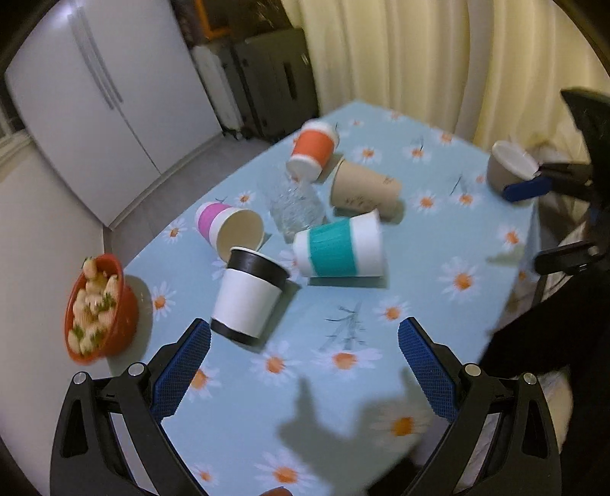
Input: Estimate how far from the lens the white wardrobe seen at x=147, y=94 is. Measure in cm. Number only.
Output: 84.7
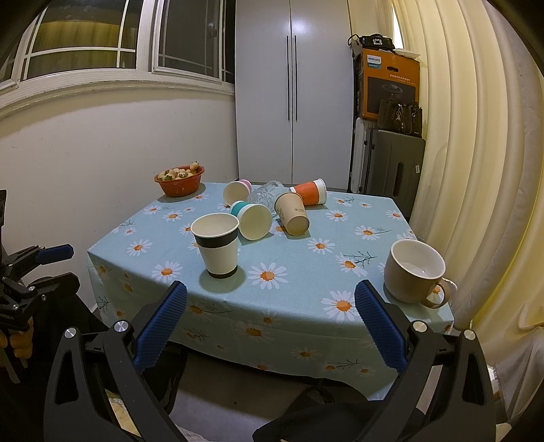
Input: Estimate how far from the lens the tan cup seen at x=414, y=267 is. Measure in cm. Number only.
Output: 29.9
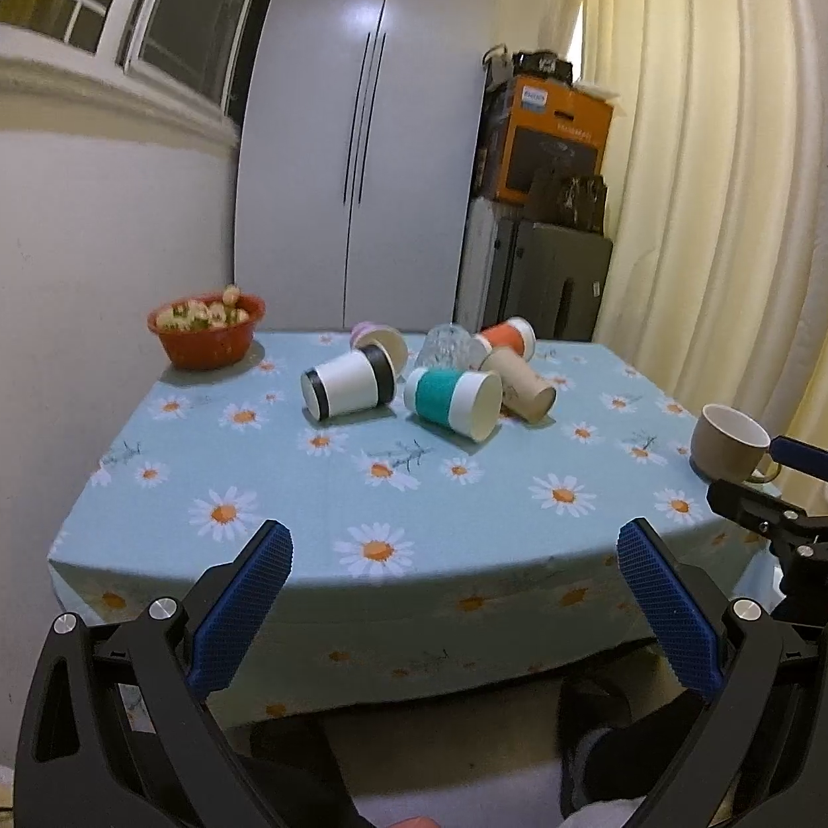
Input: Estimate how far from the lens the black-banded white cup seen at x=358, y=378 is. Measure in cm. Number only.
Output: 42.5
